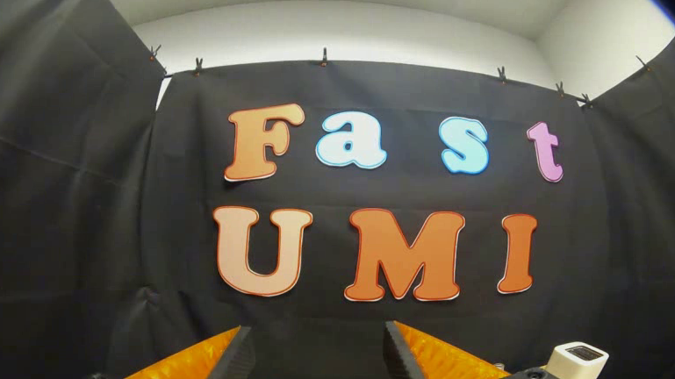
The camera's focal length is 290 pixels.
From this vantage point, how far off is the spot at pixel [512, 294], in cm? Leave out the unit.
69.7
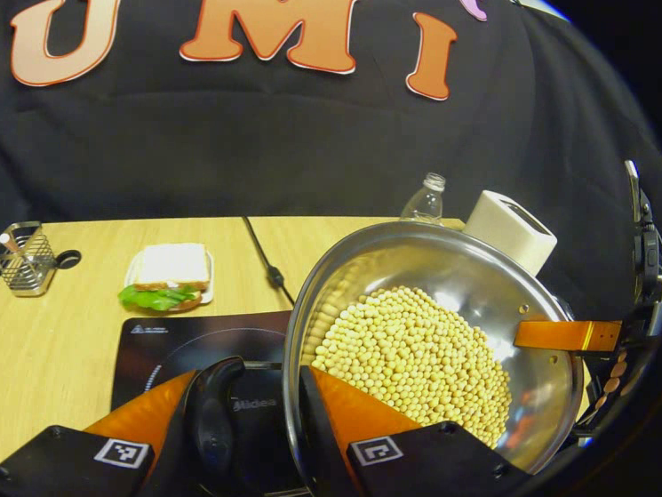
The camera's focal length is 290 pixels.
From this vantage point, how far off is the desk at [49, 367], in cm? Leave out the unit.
18.6
